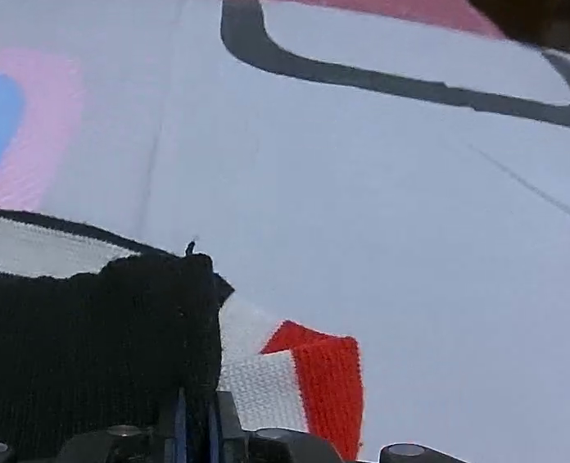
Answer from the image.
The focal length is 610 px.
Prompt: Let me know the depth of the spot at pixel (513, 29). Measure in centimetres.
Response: 261.4 centimetres

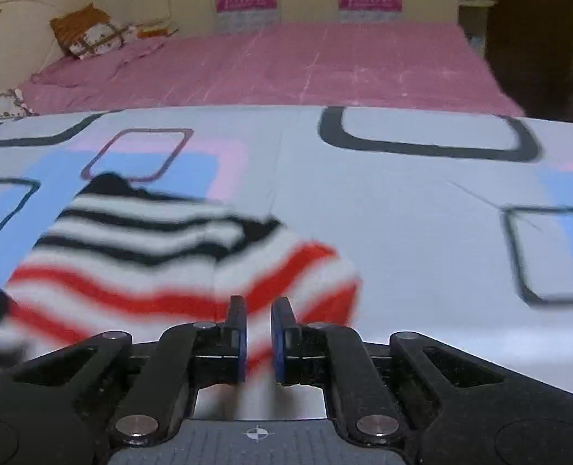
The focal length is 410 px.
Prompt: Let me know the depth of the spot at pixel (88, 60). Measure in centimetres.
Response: 167.7 centimetres

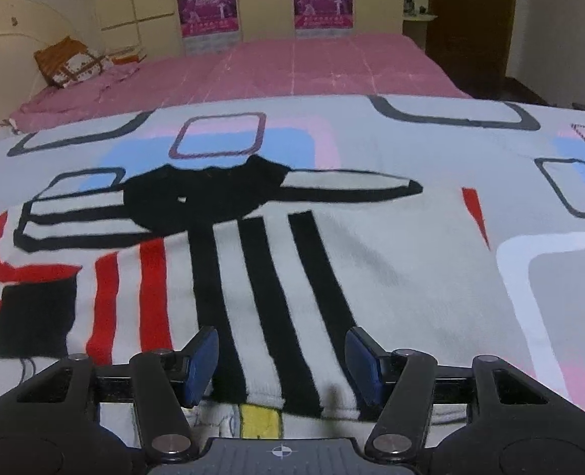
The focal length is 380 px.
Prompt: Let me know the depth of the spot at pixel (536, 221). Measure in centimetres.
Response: 30.5 centimetres

